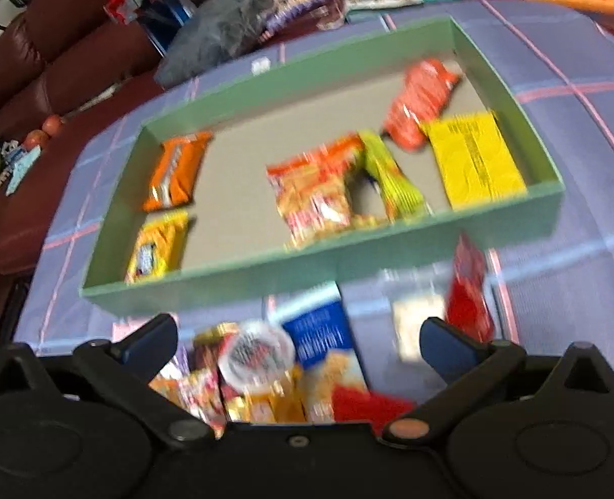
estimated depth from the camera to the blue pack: 24 cm
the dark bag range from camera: 54 cm
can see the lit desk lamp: No
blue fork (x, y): Not found
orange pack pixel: (177, 171)
